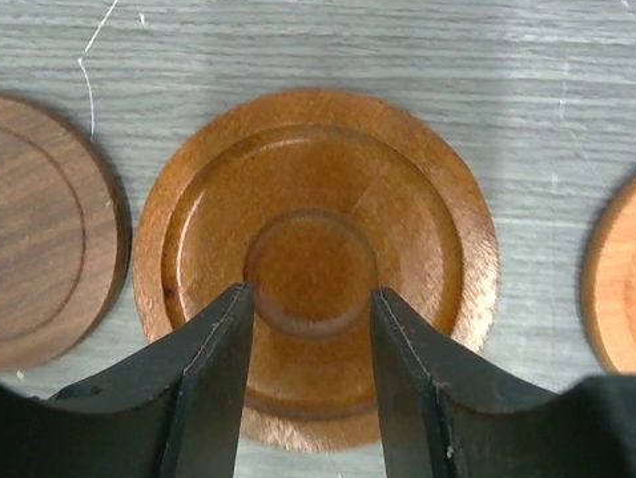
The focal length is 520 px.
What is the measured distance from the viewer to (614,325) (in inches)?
6.14

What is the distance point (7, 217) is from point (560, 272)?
0.174 meters

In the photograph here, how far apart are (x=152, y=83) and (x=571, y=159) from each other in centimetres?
13.1

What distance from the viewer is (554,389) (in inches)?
6.55

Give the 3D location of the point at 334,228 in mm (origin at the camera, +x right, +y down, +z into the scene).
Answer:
(5, -3, 157)

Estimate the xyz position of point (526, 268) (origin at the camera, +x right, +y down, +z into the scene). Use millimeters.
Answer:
(65, 9, 162)

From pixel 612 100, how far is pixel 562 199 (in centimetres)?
3.3

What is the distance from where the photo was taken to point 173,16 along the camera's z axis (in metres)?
0.159

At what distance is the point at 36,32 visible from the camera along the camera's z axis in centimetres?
16.2

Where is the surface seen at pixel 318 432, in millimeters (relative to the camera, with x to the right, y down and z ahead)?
(0, 59, 161)

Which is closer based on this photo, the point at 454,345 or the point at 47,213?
the point at 454,345

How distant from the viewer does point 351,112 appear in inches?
5.86

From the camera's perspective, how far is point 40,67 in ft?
0.534

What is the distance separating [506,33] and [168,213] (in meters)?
0.114

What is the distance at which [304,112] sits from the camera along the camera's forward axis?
0.150 meters

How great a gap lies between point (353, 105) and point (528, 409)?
11.7cm

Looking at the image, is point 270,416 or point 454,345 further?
point 270,416

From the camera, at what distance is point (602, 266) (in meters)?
0.154

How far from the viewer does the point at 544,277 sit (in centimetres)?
16.2

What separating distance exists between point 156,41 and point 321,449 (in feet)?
0.445

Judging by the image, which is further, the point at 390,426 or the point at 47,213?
the point at 47,213
